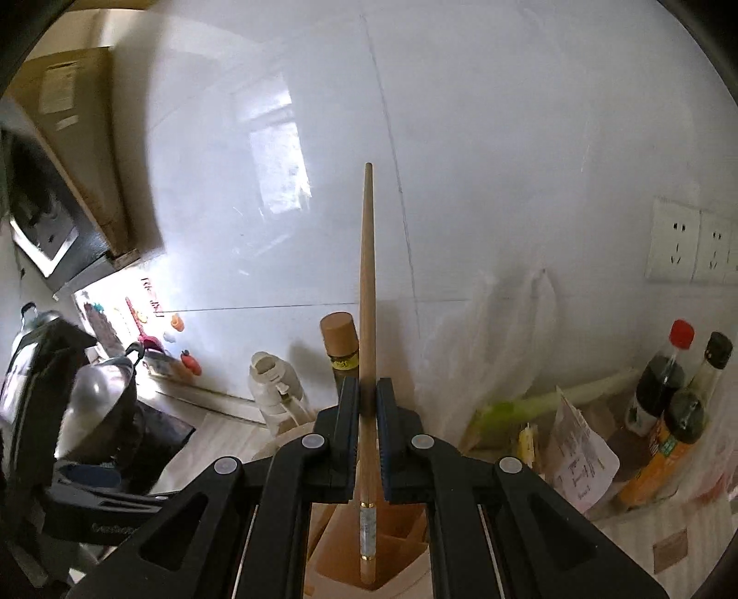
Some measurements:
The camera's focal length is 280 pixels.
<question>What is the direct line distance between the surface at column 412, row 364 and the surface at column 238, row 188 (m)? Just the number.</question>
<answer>0.276</answer>
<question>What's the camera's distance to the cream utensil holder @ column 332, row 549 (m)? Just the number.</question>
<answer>0.112</answer>
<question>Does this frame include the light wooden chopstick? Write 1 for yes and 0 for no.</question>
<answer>1</answer>
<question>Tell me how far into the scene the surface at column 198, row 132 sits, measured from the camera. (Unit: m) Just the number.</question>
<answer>0.239</answer>
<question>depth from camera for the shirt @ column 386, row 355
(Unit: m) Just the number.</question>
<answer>not in view</answer>
